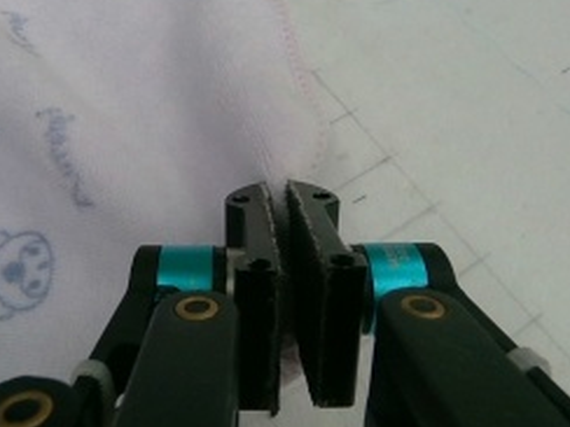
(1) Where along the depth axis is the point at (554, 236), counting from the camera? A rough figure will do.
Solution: It's about 148 mm away.
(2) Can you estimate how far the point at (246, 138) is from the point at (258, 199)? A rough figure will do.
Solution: Around 26 mm.
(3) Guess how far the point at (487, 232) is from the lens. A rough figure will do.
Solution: Close to 147 mm.
